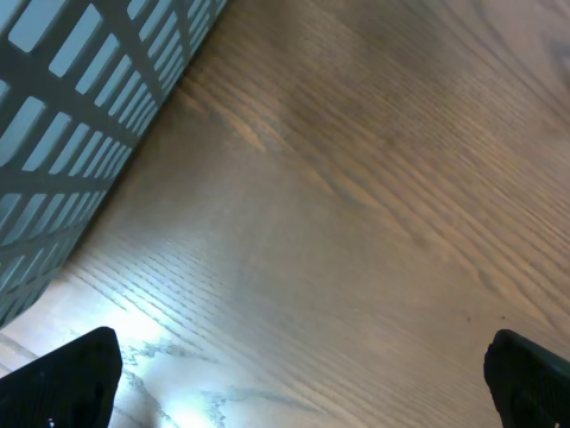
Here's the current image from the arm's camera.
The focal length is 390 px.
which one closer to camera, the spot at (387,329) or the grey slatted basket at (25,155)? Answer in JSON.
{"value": "grey slatted basket at (25,155)"}
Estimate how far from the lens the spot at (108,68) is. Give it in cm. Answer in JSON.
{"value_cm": 17.1}
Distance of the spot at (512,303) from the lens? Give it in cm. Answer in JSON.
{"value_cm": 38.1}
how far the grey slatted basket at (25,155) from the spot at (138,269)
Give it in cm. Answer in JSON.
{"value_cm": 20.5}
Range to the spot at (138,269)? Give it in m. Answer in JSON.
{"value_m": 0.339}
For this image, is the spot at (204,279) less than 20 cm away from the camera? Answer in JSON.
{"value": false}
